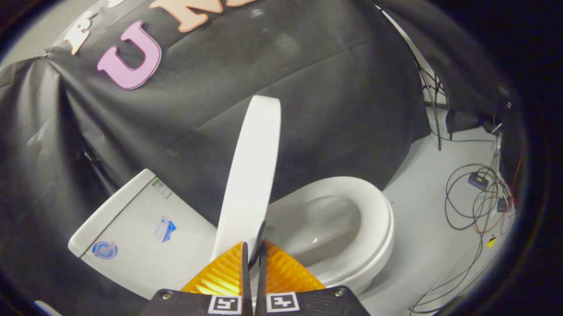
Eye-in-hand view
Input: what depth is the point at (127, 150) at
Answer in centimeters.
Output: 60.1 cm
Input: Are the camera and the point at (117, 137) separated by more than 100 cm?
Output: No
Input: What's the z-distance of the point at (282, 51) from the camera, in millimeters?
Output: 550 mm
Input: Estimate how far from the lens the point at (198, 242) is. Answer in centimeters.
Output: 39.7 cm
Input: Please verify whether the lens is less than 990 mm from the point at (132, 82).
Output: Yes
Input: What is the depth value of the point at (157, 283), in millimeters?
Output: 220 mm
